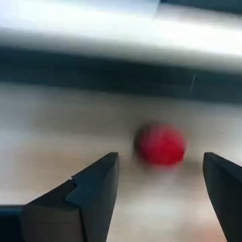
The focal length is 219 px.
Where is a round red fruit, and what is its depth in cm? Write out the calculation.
Position in the image: (160, 143)
Endpoints: (134, 140), (184, 150)
Apparent size = sqrt((184 - 134)^2 + (150 - 140)^2) = 51 px
True size: about 2.6 cm
Distance = focal length * true size / apparent size = 219 * 2.6 / 51 = 11.2 cm
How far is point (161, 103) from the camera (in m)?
0.110
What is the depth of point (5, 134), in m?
0.105
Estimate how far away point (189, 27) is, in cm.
10.7
